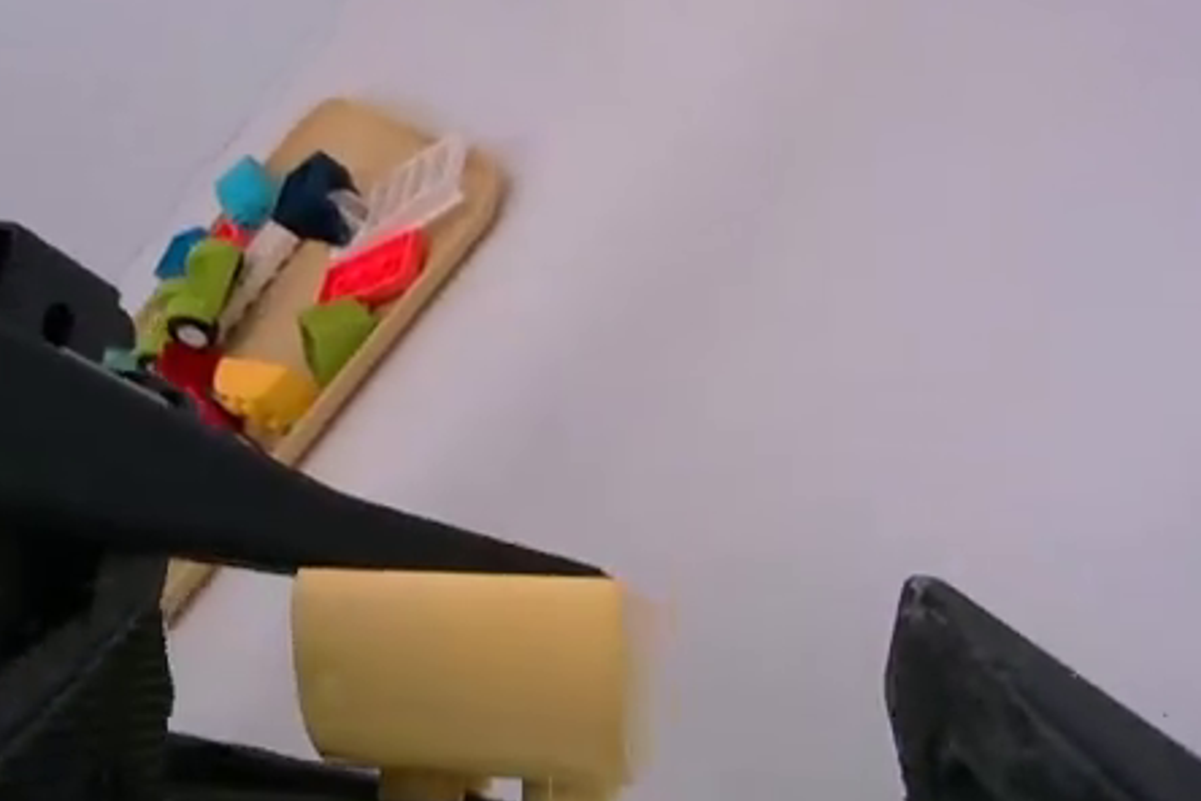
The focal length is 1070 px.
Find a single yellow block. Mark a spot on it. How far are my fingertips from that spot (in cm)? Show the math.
Where the fingertips would meet: at (524, 642), depth ≈ 9.5 cm
Single yellow block: at (463, 661), depth ≈ 10.3 cm
Forward = object depth - fingertip depth = 10.3 - 9.5 = 0.8 cm
Right of the fingertips ≈ -0.6 cm
Down from the fingertips ≈ 0.5 cm
Total distance = sqrt(forward^2 + right^2 + down^2) = sqrt(0.8^2 + (-0.6)^2 + 0.5^2) = 1.1 cm
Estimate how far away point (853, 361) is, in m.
0.329
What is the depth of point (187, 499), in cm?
11.1
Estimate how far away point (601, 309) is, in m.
0.423
